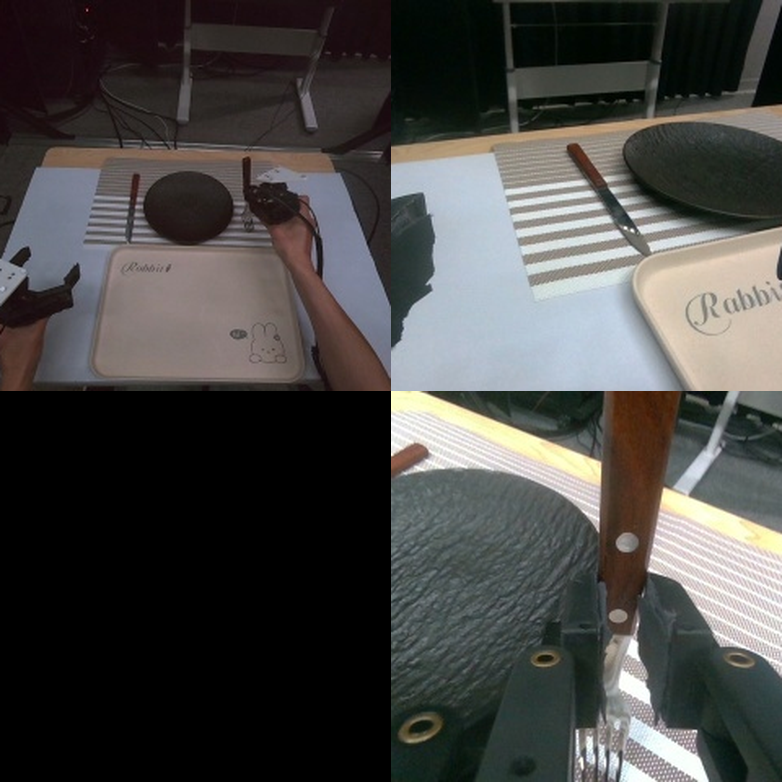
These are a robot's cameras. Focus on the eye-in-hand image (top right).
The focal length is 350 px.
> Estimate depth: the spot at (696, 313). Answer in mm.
Maybe 240 mm.
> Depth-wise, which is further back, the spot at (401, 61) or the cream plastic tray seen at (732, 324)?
Probably the spot at (401, 61).
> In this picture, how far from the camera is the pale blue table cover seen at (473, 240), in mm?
Roughly 296 mm.
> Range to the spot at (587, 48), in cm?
The spot at (587, 48) sits about 203.1 cm away.
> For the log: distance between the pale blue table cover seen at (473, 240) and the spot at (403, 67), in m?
Estimated: 1.781 m.
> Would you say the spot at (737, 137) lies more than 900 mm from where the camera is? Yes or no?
no
